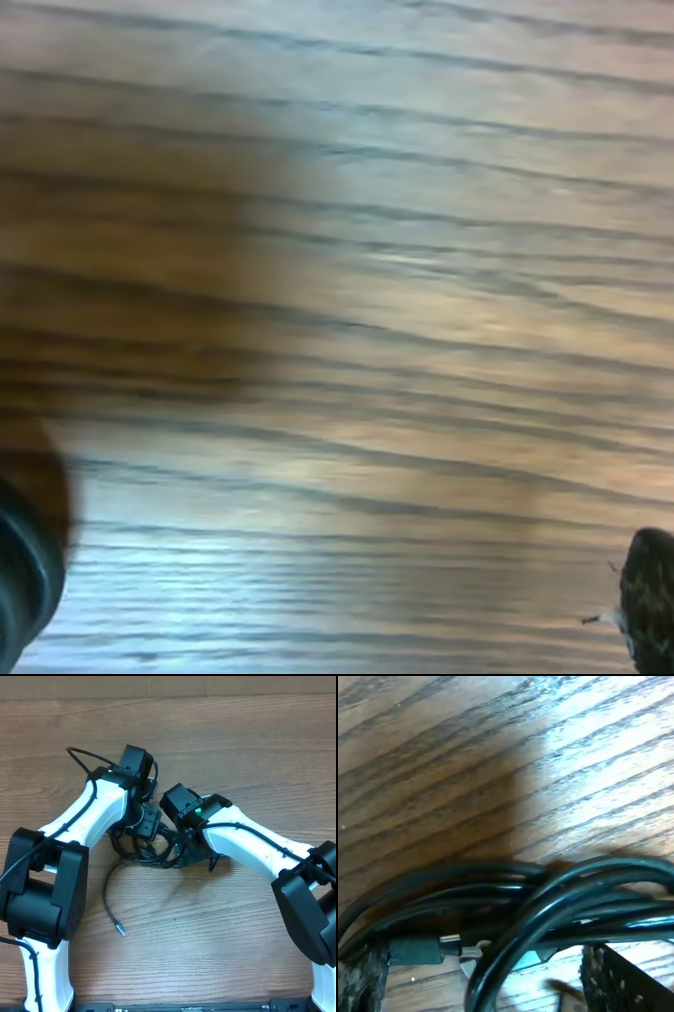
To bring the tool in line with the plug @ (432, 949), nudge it left.
